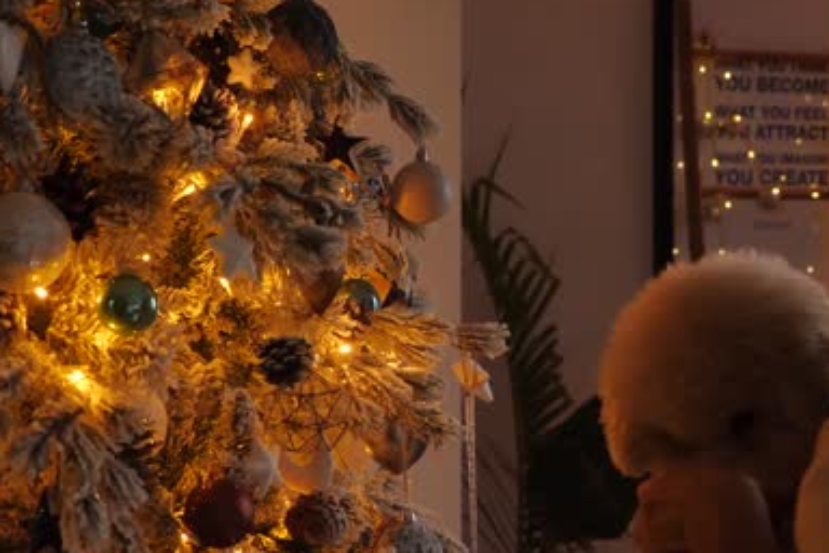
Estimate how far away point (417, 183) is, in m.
1.749
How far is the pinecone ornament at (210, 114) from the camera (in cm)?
155.4
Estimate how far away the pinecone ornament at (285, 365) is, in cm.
154.2
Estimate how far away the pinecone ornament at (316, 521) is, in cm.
157.7
